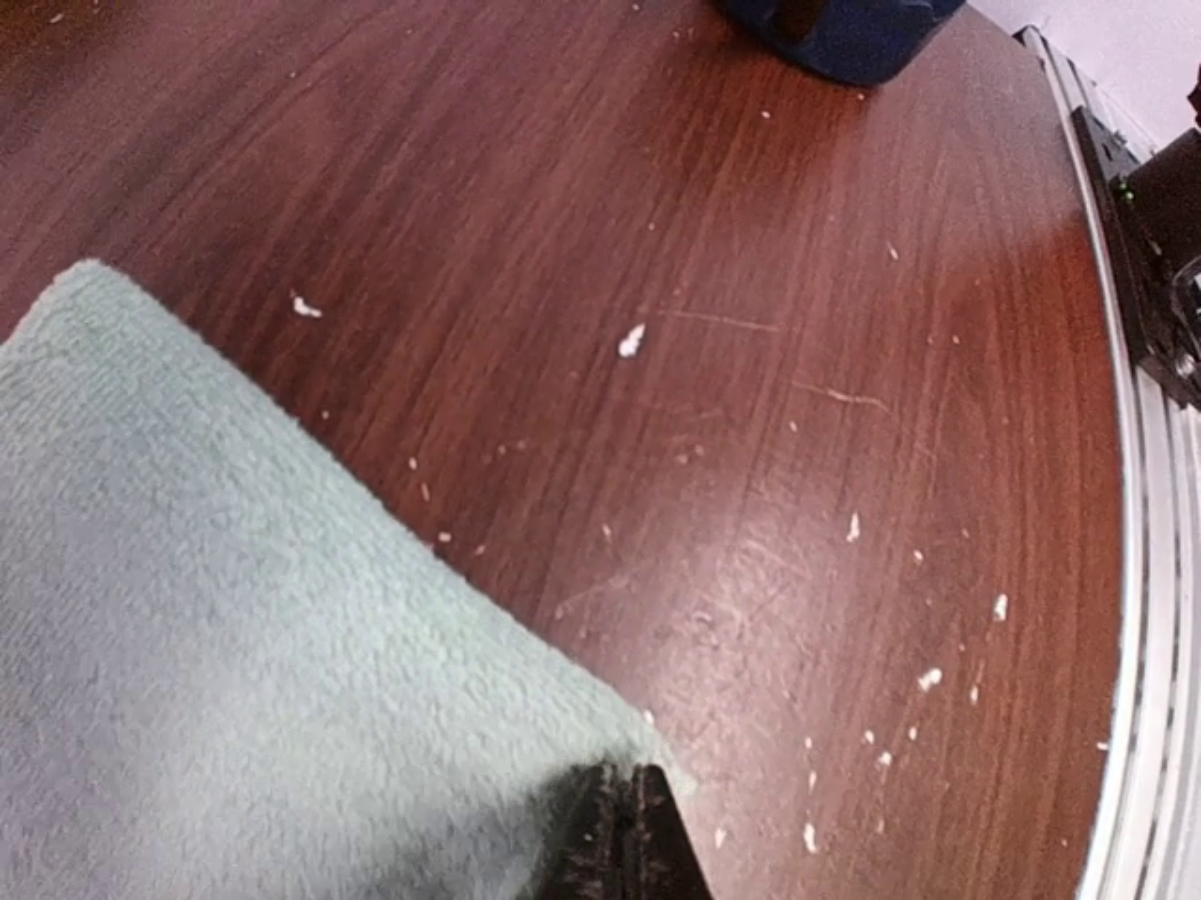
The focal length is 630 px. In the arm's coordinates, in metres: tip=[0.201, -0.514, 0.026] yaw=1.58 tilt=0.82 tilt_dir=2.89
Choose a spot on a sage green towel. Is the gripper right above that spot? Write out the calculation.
Sage green towel: pixel (265, 704)
Where the gripper would land: (604, 785)
Error right in the image ≈ -0.057 m
Error up in the image ≈ 0.012 m
Image right, in the arm's axes = (cos(yaw), sin(yaw)) = (cos(1.58), sin(1.58)) = (-0.009, 1.000)
Image up, in the arm's axes = (-sin(yaw), cos(yaw)) = (-1.000, -0.009)
Move = error right × image right + error up × image up = -0.057 × (-0.009, 1.000) + 0.012 × (-1.000, -0.009) = (-0.011, -0.057) m
Target = tip + move = (0.201, -0.514) + (-0.011, -0.057) = (0.190, -0.571) m
Length of the move = √((-0.011)² + (-0.057)²) = 0.058 m
Lined up (within 0.02 m)? 0.058 ≥ 0.02, so no
